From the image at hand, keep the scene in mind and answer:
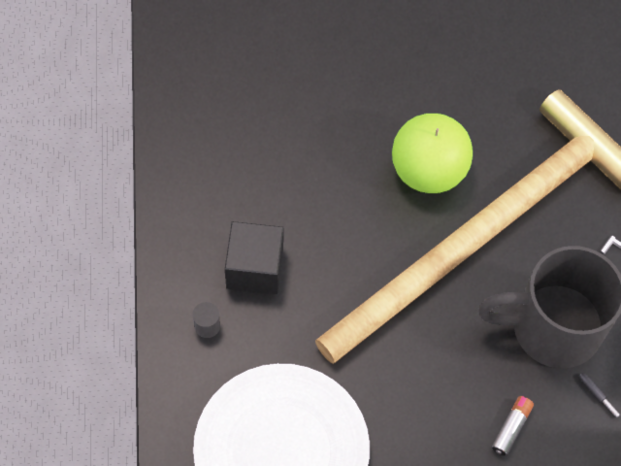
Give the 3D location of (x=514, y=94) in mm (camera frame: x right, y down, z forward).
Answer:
(190, -129, 1233)

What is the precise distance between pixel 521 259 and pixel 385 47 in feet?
0.809

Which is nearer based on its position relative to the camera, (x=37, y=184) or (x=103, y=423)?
(x=103, y=423)

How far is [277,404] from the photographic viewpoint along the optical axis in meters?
1.096

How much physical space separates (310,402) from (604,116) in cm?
39.0

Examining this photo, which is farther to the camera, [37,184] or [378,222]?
[37,184]

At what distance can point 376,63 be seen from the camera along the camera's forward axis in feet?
4.080

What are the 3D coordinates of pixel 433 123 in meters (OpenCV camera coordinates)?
(0.106, -0.094, 1.144)

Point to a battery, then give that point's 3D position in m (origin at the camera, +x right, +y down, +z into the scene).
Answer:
[512, 425], at (0.165, 0.157, 1.082)

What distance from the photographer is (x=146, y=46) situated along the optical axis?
124.6 cm

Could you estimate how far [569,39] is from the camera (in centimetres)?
126.0

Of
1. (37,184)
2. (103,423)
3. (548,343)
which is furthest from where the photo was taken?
(37,184)

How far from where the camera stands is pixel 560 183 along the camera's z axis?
3.871 ft

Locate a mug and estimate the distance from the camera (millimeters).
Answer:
(569, 301), 1141 millimeters

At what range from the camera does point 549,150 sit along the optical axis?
1208 millimetres

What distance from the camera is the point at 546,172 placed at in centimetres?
117.0

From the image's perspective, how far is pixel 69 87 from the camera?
2046mm

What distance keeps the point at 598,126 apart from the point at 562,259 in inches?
6.40

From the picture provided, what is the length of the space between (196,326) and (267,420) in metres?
0.099
